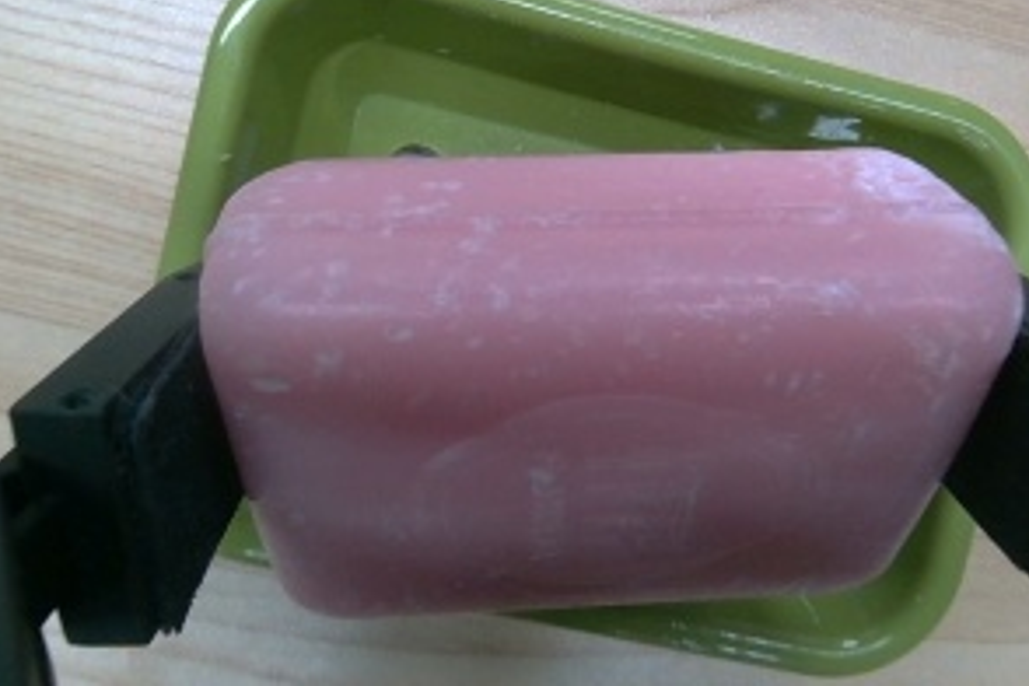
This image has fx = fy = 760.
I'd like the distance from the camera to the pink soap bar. 2.4 inches
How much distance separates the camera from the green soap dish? 5.0 inches
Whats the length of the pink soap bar 2.6 inches
